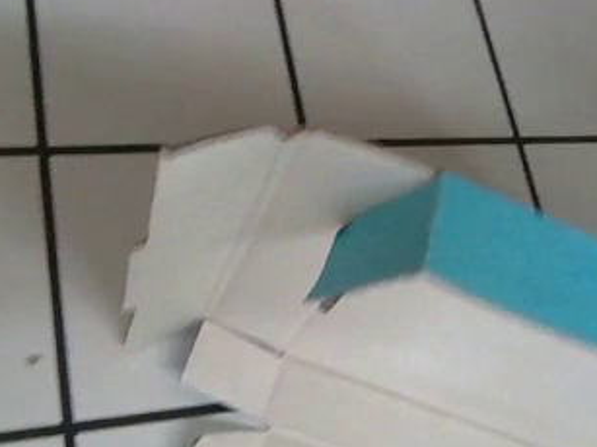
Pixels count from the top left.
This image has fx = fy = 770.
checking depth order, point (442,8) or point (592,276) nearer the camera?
point (592,276)

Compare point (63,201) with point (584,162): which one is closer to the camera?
point (63,201)

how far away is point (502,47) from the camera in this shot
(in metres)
0.364

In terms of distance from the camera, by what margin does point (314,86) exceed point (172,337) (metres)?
0.060

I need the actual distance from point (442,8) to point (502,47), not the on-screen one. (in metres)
0.034

